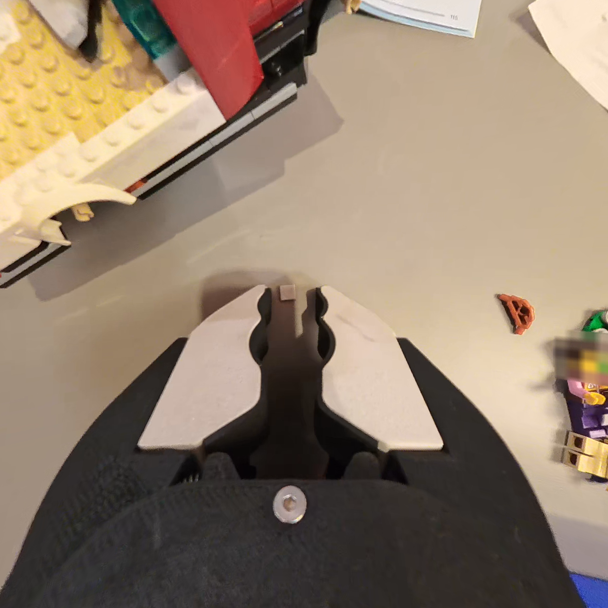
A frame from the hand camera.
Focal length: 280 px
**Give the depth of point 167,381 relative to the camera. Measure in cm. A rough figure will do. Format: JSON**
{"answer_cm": 8}

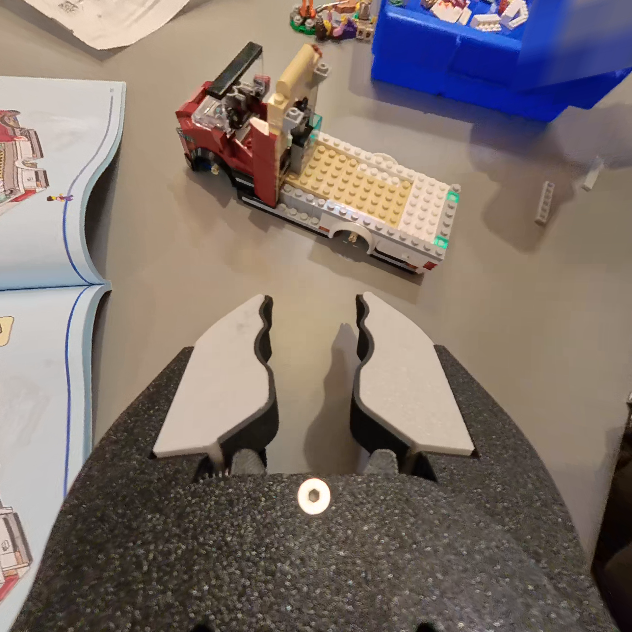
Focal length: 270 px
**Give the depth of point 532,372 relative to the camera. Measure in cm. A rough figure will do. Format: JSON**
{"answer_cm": 17}

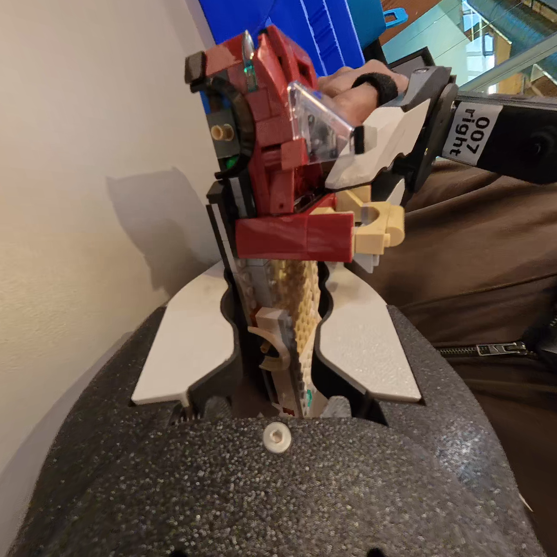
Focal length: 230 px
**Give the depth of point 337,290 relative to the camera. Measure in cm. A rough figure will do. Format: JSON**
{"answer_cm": 10}

